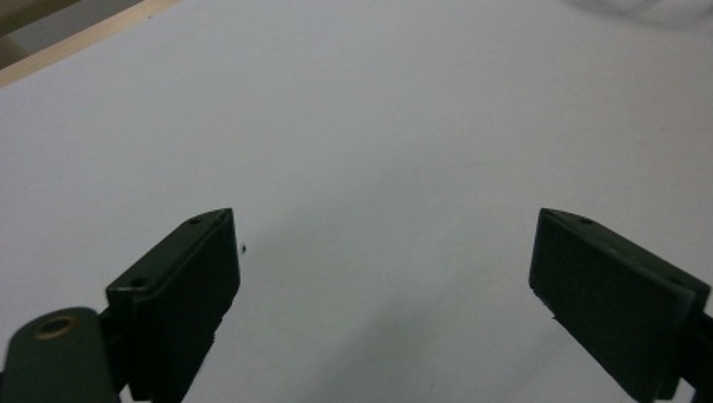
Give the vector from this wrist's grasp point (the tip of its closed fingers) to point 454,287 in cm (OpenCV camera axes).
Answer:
(2.9, 2.7, 3.1)

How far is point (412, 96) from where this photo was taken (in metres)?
0.21

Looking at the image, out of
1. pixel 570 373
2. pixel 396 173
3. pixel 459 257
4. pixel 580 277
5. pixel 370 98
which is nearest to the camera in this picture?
pixel 580 277

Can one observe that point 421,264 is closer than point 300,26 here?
Yes

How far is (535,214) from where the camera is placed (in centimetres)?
15.7

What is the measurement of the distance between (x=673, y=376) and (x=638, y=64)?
0.636 ft

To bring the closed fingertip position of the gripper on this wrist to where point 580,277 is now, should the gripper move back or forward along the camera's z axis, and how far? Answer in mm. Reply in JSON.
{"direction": "back", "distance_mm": 34}

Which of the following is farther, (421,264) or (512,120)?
(512,120)

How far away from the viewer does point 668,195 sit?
15.2 centimetres

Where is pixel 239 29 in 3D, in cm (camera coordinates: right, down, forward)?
(-9.1, -13.5, 28.3)

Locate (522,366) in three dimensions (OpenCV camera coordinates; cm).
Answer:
(5.7, 5.7, 12.6)

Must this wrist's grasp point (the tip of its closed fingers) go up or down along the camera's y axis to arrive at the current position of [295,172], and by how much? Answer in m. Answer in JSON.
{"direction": "up", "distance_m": 0.023}

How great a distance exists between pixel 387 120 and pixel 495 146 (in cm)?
5.9

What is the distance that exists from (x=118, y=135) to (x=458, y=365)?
0.780ft

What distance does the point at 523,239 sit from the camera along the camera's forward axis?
15.2 cm

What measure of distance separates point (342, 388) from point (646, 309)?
3.95 inches

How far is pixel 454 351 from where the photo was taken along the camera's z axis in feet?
0.43

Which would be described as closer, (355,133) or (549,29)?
(355,133)

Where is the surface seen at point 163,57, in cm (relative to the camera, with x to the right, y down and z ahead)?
(-14.7, -11.0, 27.7)

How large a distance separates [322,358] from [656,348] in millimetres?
105

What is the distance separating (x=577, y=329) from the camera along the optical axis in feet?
0.27

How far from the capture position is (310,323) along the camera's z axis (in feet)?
0.48

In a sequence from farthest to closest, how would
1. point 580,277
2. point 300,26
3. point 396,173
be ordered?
point 300,26 > point 396,173 > point 580,277

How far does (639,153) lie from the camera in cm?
16.5

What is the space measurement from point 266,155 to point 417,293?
0.11 metres

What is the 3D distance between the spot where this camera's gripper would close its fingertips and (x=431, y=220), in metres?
0.06

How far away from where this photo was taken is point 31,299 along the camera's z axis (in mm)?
173
